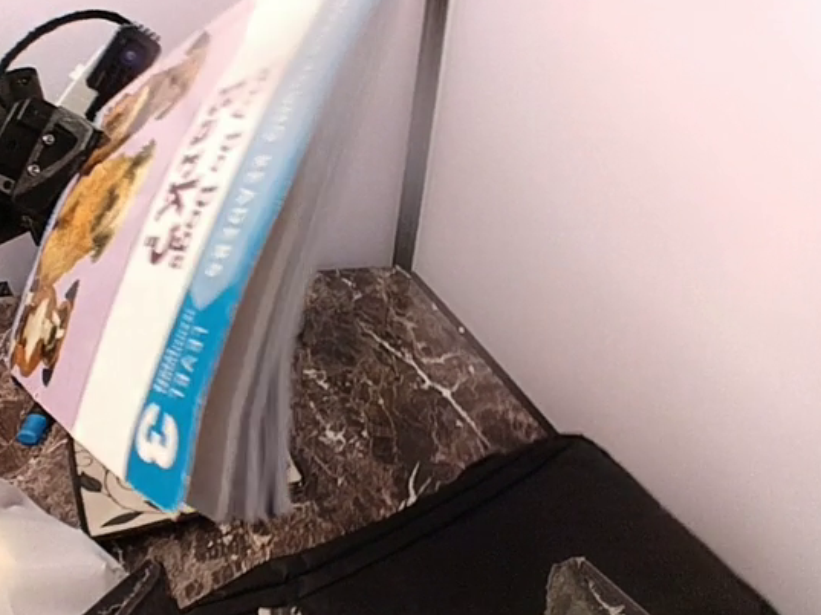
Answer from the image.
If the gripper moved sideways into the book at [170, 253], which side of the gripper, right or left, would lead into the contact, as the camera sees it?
left
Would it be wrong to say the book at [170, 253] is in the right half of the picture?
yes
